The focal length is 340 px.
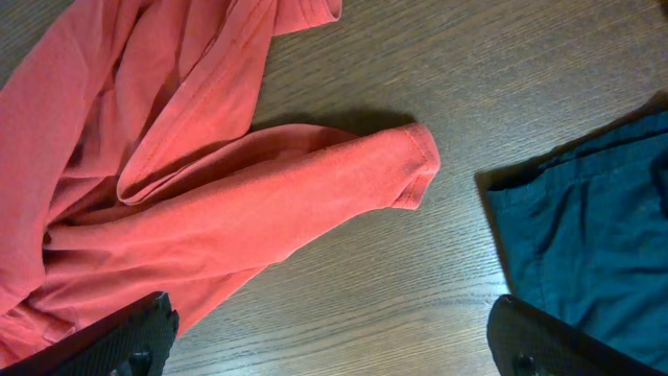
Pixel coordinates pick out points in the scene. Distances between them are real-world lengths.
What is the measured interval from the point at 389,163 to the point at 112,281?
0.222 meters

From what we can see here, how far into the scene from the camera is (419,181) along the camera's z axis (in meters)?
0.209

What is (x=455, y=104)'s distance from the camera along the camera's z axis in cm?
20.2

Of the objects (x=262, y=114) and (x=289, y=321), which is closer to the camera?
(x=262, y=114)

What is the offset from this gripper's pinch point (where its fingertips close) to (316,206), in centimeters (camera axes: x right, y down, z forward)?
(-0.9, -2.3, 11.9)

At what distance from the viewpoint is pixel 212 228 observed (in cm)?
22.1

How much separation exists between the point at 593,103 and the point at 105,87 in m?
0.296

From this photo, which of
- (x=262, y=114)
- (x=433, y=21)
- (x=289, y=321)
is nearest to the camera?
(x=433, y=21)

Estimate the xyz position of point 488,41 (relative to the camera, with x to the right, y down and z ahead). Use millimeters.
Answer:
(89, -82, 189)

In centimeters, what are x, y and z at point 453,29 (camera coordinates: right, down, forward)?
(6.9, -8.9, 19.0)

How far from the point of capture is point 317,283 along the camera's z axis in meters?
0.250

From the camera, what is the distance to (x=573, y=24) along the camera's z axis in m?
0.183

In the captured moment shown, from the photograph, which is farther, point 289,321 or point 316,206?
point 289,321

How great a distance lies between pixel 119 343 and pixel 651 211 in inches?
10.54

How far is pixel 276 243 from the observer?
0.753ft

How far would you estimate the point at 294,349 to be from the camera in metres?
0.271

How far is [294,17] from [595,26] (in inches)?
6.51

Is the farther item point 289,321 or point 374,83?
point 289,321

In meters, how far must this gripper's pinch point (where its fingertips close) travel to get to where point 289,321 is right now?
0.185

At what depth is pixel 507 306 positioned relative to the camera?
0.285 ft

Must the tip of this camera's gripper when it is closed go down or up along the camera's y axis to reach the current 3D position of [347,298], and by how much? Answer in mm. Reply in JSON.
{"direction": "down", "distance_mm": 47}

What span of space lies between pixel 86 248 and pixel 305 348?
0.178 meters

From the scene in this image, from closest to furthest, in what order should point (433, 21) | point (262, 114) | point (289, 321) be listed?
point (433, 21), point (262, 114), point (289, 321)

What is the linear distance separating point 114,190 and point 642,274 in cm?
35.0

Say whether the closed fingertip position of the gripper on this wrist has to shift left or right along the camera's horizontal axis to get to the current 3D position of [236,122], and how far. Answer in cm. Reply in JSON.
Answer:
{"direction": "left", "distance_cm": 6.0}

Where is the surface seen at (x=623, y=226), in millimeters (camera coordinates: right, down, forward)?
(177, 24, 203)

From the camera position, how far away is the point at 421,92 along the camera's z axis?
7.94 inches
